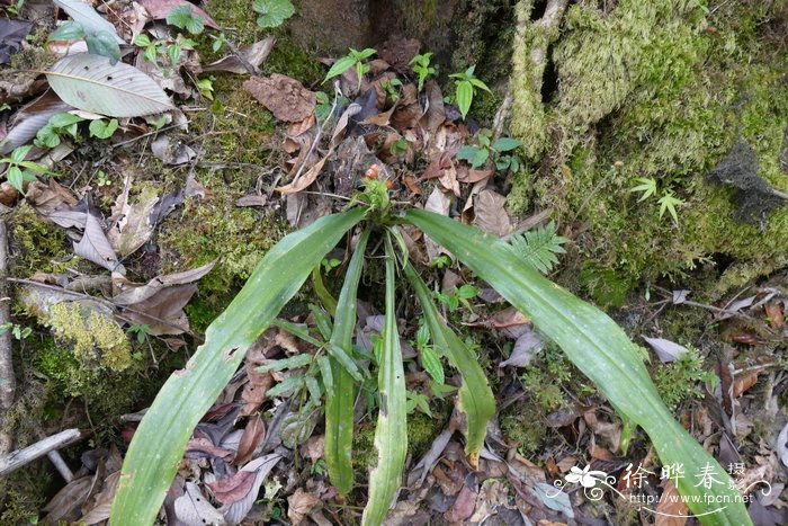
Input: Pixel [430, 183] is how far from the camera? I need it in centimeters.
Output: Pixel [430, 183] is at a depth of 71.0 centimeters.
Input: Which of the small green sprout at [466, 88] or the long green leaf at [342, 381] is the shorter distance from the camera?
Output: Measured from the camera, the closer of the small green sprout at [466, 88] and the long green leaf at [342, 381] is the long green leaf.
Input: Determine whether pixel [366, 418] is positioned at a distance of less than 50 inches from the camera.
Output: yes
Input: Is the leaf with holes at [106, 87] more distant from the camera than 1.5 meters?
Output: no
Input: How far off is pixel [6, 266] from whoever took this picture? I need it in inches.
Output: The distance from the camera to pixel [6, 266] is 22.8 inches.
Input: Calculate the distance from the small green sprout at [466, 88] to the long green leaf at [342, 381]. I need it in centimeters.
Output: From the small green sprout at [466, 88] to the long green leaf at [342, 381] it is 34.5 centimeters.
